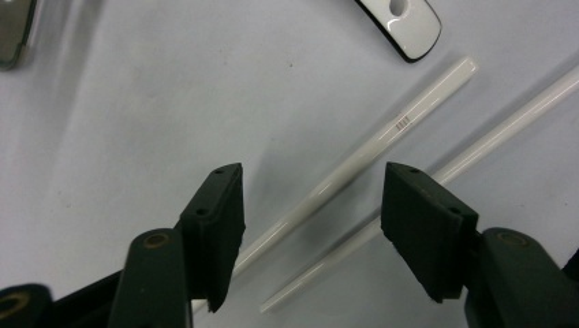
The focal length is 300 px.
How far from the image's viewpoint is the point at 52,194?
0.132 metres

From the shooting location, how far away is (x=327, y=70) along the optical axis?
4.50 inches

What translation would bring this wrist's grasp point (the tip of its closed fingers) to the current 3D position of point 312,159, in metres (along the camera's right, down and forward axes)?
(0.000, -0.010, 0.008)

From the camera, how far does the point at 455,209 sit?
2.74 inches

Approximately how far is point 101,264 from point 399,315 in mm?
139

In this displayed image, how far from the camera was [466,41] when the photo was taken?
0.109 metres

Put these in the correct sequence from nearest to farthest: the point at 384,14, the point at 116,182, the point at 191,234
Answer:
the point at 191,234, the point at 384,14, the point at 116,182

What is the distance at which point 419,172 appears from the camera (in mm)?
89

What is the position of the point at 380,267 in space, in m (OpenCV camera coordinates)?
(0.039, 0.045, 0.128)

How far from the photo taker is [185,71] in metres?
0.118

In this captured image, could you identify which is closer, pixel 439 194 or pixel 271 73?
pixel 439 194

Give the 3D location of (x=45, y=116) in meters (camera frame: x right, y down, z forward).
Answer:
(-0.104, -0.020, 0.125)

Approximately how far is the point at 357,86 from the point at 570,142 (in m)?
0.084

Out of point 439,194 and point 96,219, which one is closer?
point 439,194

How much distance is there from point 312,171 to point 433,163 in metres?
0.049

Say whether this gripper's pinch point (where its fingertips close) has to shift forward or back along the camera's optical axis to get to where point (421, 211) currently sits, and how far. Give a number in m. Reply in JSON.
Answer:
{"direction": "back", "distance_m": 0.036}

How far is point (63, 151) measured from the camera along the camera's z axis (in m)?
0.128

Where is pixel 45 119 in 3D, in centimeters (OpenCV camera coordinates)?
(-10.4, -1.9, 12.6)

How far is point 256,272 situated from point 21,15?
0.136m

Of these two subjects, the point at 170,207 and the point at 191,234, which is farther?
the point at 170,207

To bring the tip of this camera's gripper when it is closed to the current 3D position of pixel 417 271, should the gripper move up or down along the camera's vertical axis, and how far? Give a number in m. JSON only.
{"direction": "down", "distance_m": 0.022}

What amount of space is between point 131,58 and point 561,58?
0.163 metres

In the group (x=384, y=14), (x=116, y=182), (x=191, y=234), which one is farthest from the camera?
(x=116, y=182)

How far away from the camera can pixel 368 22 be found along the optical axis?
0.110 meters

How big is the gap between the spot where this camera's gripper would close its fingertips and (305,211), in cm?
1.8

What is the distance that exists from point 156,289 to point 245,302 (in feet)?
0.314

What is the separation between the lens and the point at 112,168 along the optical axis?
0.420 feet
